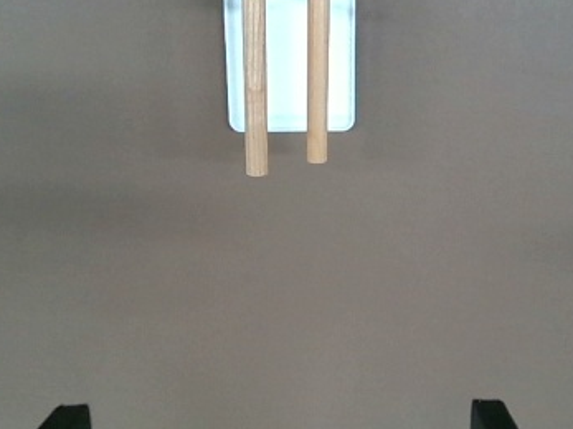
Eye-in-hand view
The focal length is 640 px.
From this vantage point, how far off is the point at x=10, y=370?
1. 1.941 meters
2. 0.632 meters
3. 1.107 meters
2
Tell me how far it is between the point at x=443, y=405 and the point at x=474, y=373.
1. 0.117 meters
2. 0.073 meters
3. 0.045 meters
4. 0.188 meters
3
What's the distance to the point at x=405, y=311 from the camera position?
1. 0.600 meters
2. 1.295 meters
1
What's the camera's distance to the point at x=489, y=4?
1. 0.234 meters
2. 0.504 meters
2
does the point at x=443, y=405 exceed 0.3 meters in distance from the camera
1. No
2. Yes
2
